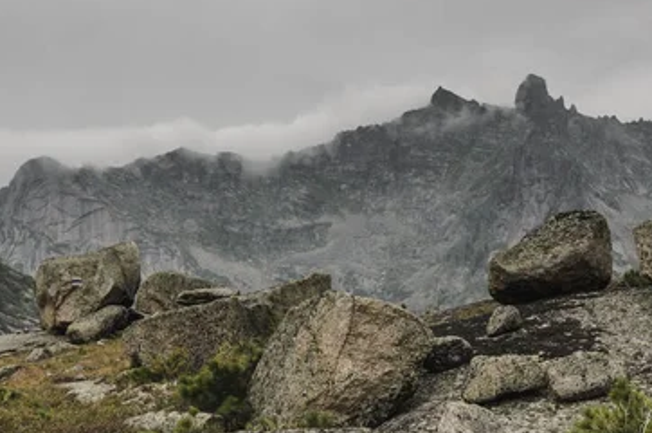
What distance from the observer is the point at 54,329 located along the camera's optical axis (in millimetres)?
49471

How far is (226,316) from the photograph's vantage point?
28.5m

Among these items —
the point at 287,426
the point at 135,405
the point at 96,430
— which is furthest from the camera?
the point at 135,405

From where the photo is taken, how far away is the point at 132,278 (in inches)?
1995

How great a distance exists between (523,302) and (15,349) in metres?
33.6

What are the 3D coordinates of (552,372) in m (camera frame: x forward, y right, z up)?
(18.13, 6.10, -4.21)

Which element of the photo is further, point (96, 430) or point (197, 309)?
point (197, 309)

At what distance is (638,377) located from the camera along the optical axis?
1866 centimetres

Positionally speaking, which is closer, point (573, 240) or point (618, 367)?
point (618, 367)

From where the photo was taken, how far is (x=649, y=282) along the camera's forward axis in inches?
1058

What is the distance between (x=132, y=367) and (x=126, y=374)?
83.5 inches

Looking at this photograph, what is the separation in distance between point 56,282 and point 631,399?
145ft

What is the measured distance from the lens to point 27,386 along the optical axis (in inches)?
1222

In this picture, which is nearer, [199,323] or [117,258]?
[199,323]

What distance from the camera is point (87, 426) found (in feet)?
68.6

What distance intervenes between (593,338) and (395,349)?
8146 millimetres

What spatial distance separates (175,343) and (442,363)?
12.0 metres

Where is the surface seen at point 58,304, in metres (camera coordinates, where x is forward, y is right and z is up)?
(49.04, -18.59, -6.14)

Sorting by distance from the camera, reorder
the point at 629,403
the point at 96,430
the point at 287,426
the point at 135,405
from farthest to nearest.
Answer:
1. the point at 135,405
2. the point at 96,430
3. the point at 287,426
4. the point at 629,403

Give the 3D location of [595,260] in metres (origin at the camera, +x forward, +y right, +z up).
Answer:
(28.33, 11.36, -1.88)

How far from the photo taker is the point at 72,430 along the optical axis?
20457 mm

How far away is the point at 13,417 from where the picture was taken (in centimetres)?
2185

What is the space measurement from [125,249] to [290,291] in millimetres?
22658
